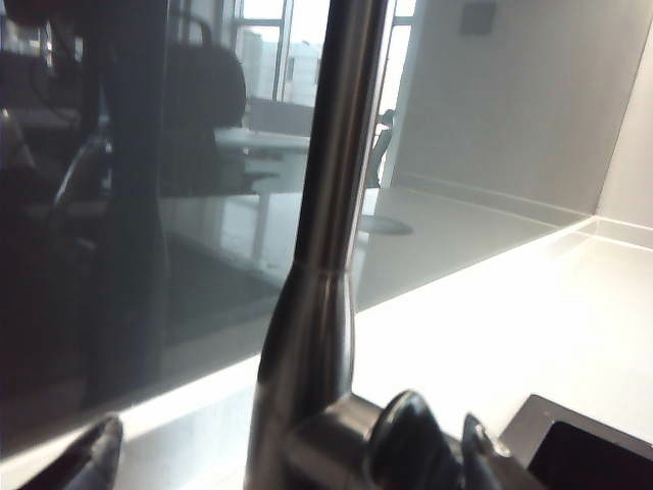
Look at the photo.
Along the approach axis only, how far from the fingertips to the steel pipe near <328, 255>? 0.088 metres
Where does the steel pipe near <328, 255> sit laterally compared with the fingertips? 0.006 metres right
